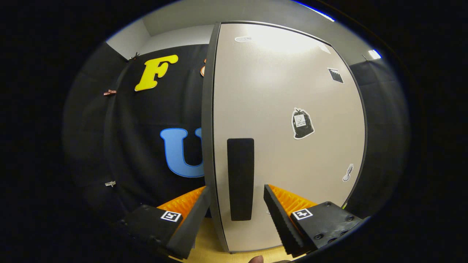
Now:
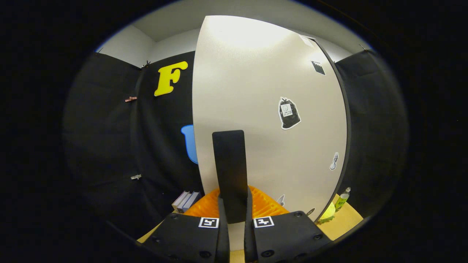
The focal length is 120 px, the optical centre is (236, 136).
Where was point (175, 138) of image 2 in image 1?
[152, 142]
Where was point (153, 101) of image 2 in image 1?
[132, 96]
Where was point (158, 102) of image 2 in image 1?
[137, 98]
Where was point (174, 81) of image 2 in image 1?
[160, 75]
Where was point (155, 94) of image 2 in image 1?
[135, 89]
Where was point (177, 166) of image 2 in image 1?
[154, 174]
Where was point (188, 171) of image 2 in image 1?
[166, 181]
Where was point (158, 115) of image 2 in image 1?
[136, 113]
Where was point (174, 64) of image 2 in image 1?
[163, 57]
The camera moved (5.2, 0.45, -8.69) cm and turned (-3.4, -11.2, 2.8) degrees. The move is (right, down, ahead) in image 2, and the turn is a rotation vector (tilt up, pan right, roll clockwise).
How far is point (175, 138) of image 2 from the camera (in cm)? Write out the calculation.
In image 1: (152, 142)
Lens distortion: too large to triangulate
Depth ≈ 70.3 cm
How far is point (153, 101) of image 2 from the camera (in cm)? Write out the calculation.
In image 1: (132, 96)
Lens distortion: too large to triangulate
Depth ≈ 67.6 cm
